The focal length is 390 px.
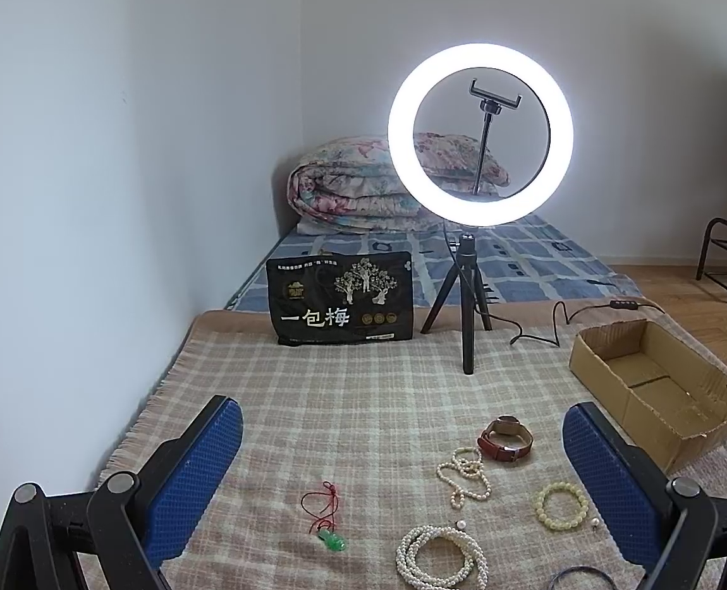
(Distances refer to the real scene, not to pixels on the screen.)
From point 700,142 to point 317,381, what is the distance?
7.611 ft

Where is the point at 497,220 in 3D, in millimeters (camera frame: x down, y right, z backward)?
(-106, 189, -524)

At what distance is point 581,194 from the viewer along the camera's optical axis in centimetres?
166.5

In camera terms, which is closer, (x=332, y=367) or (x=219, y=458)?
(x=219, y=458)

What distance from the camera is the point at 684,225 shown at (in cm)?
164.2

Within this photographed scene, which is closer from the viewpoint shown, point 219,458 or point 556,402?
point 219,458

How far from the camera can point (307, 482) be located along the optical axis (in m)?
0.380

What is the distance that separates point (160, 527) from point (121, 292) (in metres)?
0.502

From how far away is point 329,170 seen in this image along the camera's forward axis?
3.947 ft

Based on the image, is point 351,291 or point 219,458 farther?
point 351,291

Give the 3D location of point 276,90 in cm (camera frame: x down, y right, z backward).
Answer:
(-69.5, -31.1, -118.2)

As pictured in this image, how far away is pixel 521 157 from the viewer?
162.3cm

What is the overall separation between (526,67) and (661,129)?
1.777 meters

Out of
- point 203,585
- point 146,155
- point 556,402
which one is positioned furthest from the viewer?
point 146,155

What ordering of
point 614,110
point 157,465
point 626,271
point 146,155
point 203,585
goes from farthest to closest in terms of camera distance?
point 626,271
point 614,110
point 146,155
point 203,585
point 157,465

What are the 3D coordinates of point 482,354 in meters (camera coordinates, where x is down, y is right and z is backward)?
(0.094, 0.188, -0.592)

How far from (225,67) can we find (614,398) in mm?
983

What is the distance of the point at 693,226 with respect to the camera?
5.353ft

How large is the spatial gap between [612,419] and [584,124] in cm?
164.3

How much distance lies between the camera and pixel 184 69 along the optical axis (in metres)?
0.576

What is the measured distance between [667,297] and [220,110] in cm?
188.5

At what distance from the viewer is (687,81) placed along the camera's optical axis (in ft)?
4.247

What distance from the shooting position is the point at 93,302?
40.6 centimetres
